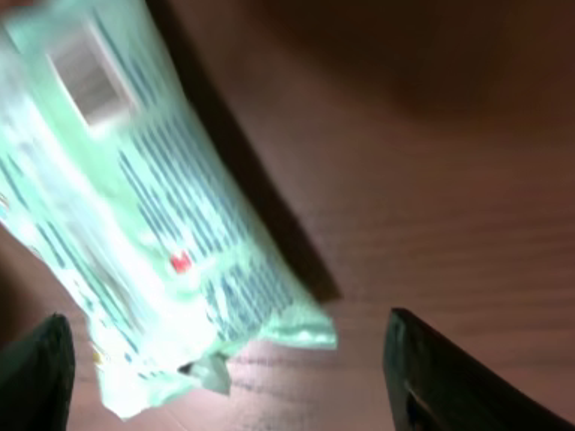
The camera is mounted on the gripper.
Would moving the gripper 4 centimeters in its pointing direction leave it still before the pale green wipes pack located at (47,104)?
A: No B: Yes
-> B
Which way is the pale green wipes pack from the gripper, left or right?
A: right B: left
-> B
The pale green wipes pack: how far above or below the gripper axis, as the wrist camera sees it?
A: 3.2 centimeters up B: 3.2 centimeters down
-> A
